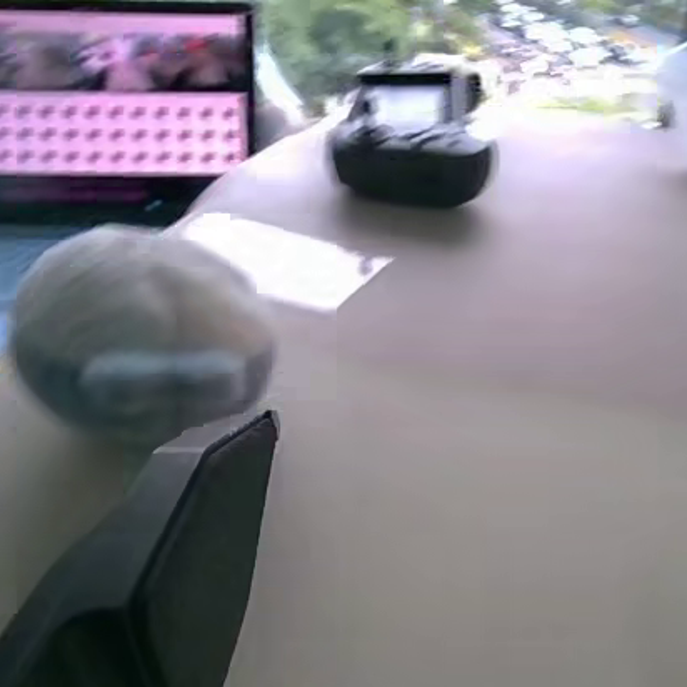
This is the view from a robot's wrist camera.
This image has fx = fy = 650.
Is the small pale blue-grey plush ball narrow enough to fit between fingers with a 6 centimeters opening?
No.
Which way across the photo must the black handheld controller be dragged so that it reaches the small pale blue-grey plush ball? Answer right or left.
Left.
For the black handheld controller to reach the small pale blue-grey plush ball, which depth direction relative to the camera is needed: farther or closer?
Closer.
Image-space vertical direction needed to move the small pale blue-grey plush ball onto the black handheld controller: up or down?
Up.
